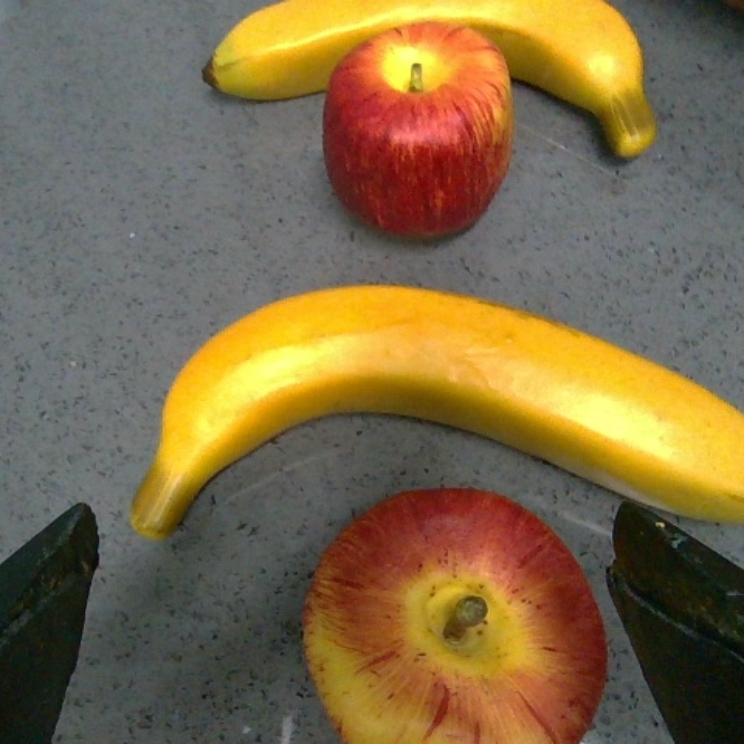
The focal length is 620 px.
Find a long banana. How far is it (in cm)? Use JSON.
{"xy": [510, 375], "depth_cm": 17.6}
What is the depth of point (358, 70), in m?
0.206
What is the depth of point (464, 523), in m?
0.136
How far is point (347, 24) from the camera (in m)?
0.263
